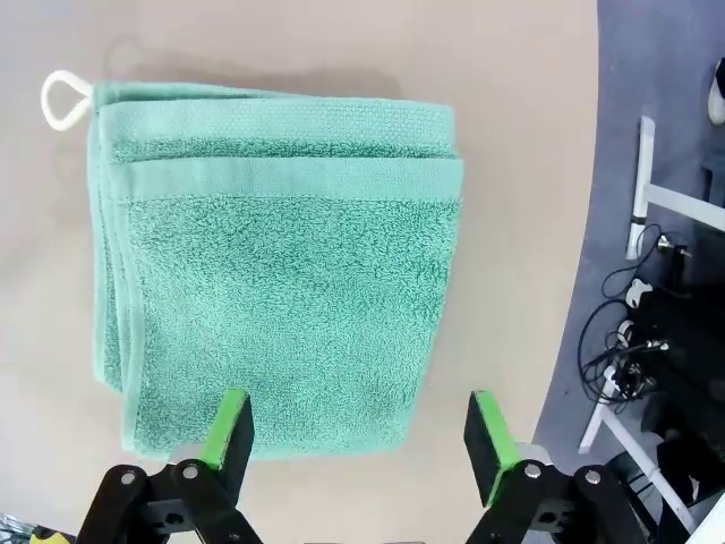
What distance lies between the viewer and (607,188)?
1163mm

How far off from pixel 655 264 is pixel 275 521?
1.56 m

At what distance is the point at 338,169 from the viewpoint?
0.570 ft

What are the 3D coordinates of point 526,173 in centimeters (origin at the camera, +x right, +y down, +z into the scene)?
(9.4, -6.2, 22.0)

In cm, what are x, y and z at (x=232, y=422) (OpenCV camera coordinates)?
(-4.2, 4.5, 12.3)

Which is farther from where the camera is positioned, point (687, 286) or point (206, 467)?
point (687, 286)

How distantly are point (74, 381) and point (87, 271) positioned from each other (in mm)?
91

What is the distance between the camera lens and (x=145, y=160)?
0.532 ft

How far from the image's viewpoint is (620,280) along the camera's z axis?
4.259 ft

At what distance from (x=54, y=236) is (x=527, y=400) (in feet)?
1.13

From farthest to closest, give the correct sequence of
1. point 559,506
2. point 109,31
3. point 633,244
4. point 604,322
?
point 604,322 → point 633,244 → point 109,31 → point 559,506

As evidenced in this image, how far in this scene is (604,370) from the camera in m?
1.44

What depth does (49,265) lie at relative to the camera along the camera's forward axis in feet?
0.68

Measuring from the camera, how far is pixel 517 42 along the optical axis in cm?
19.2

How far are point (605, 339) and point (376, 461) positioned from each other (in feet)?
4.72

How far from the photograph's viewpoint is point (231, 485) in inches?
4.19

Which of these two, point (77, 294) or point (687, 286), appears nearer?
point (77, 294)

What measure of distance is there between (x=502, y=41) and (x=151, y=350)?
0.25 metres

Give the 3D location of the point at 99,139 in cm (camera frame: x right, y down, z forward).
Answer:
(-12.5, -6.7, 15.7)

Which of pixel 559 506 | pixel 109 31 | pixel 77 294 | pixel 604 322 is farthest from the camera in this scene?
pixel 604 322

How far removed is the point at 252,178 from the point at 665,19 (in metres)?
1.63

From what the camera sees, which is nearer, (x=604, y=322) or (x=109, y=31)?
(x=109, y=31)

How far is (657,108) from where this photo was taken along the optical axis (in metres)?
1.07
